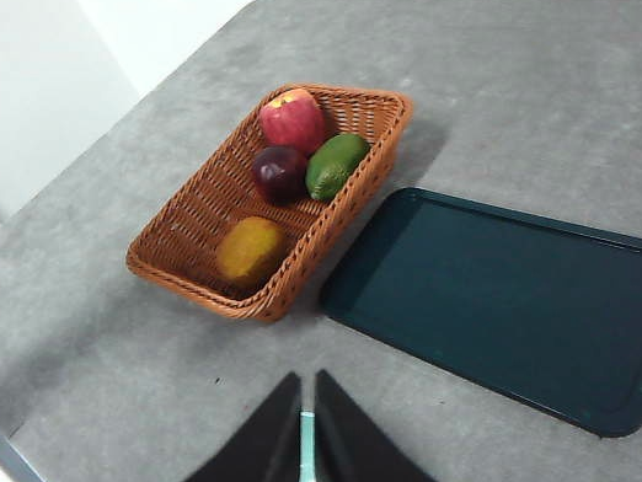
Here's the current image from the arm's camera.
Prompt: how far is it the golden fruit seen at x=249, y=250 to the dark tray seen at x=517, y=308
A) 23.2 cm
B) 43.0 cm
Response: A

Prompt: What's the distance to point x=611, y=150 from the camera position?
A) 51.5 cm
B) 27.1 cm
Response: A

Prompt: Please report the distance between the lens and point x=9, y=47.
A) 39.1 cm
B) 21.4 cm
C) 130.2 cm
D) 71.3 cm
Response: C

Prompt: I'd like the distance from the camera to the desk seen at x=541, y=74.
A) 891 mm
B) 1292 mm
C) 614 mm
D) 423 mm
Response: C

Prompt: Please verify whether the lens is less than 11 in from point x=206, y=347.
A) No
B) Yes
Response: A

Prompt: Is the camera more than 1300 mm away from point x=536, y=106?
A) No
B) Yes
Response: A

